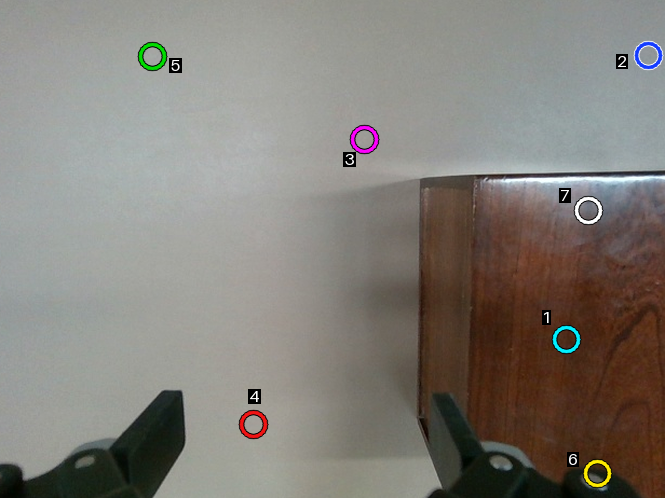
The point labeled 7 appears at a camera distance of 34.8 cm.
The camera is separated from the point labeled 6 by 10.0 cm.
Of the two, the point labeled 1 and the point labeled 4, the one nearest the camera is the point labeled 1.
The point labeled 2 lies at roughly 53.1 cm from the camera.
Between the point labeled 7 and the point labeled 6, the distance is 30.3 cm.
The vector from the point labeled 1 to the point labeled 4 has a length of 43.2 cm.
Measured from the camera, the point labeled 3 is 54.2 cm away.
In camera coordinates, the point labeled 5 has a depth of 52.5 cm.
